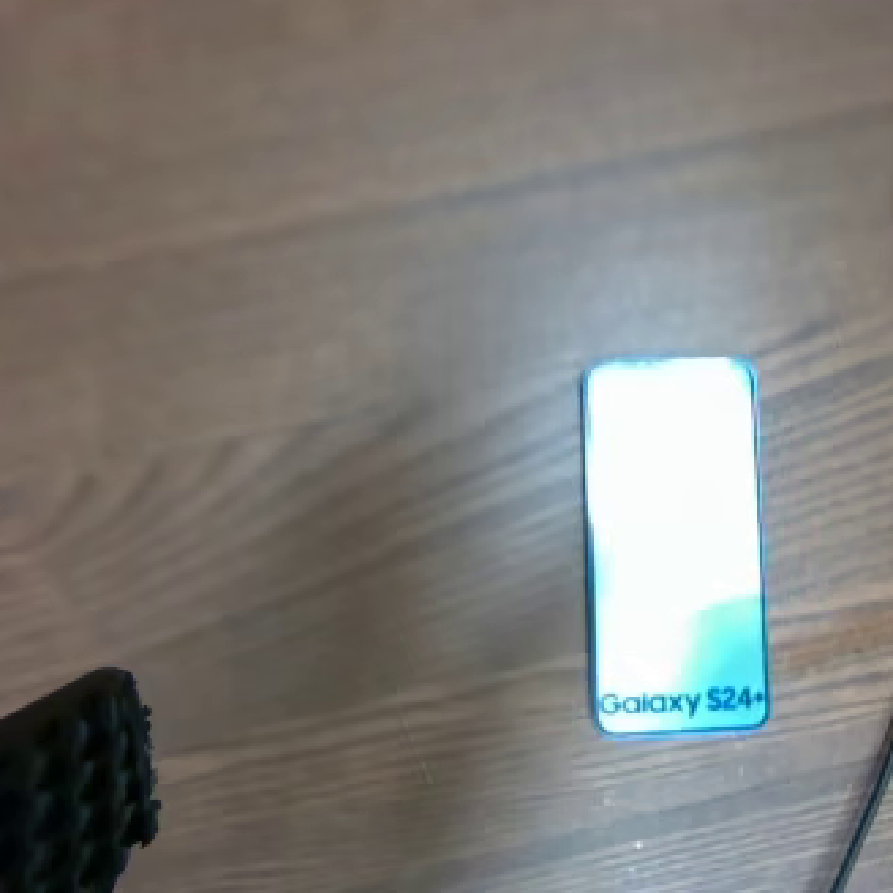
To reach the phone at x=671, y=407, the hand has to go right.
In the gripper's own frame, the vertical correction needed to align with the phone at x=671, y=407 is 99 mm down.
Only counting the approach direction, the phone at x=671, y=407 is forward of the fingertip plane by 275 mm.
